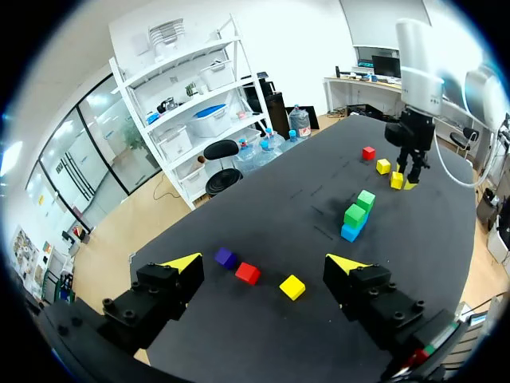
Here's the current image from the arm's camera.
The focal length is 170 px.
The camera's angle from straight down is 51 deg.
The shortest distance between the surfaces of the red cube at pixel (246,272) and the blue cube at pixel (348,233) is 17 centimeters.
